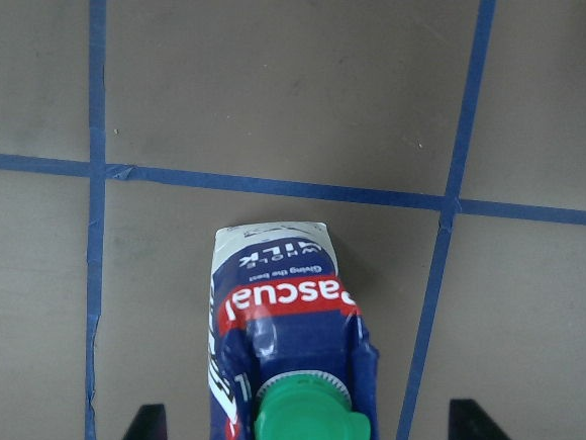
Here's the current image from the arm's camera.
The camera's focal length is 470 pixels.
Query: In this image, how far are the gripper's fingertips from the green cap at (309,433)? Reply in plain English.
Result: The distance from the fingertips to the green cap at (309,433) is 20 millimeters.
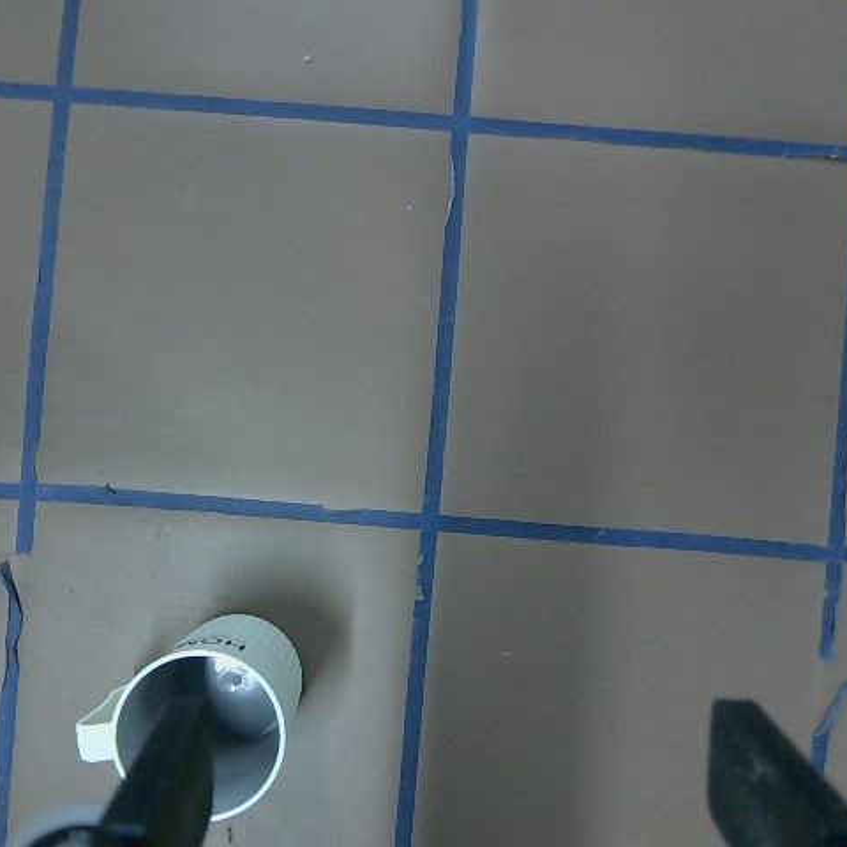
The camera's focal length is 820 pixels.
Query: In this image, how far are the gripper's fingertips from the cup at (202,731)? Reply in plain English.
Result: The distance from the fingertips to the cup at (202,731) is 50 millimeters.
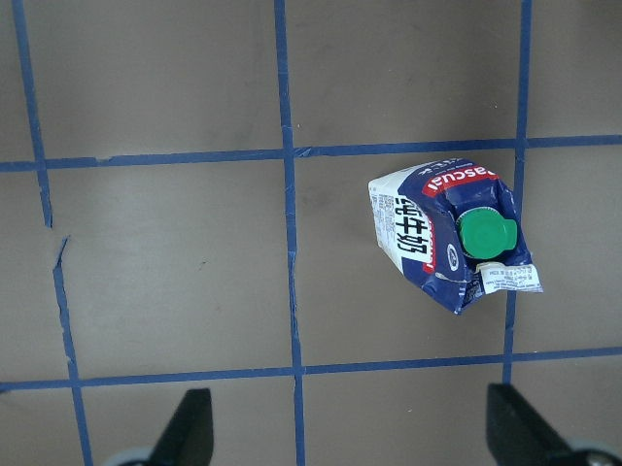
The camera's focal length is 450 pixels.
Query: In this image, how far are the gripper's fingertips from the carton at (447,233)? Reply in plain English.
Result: The distance from the fingertips to the carton at (447,233) is 162 millimeters.
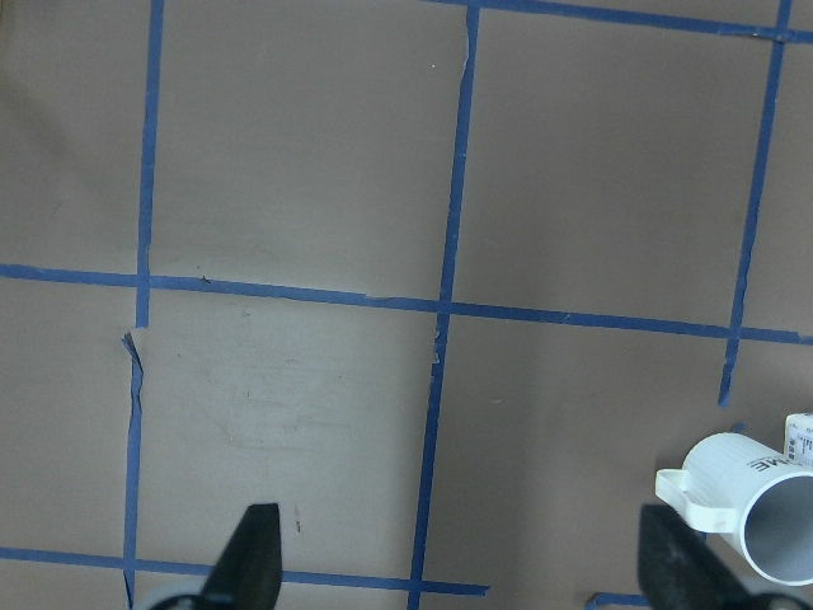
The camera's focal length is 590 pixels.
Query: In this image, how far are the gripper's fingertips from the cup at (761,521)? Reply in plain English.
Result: The distance from the fingertips to the cup at (761,521) is 422 millimeters.
